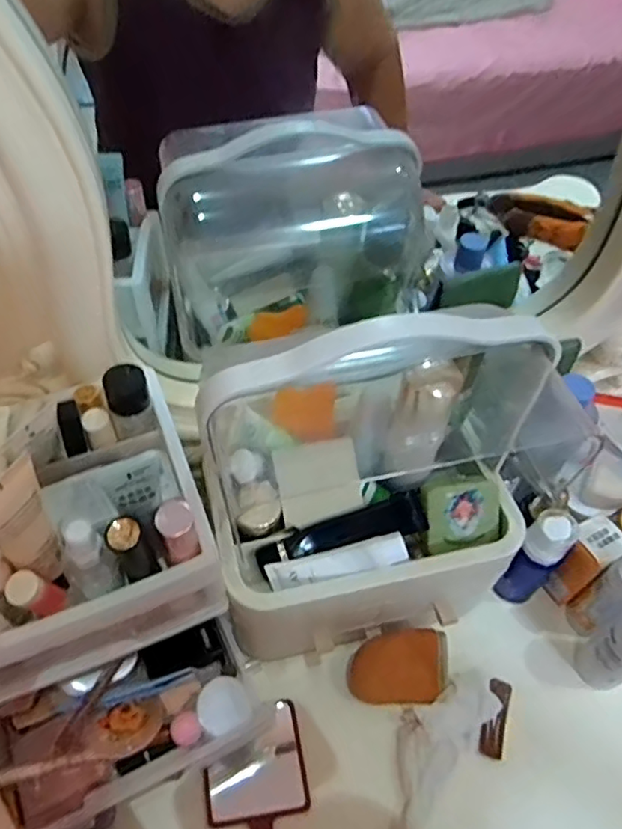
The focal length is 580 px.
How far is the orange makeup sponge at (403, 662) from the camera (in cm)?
54.3
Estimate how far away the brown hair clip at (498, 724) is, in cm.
53.3
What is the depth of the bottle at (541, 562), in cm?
55.6
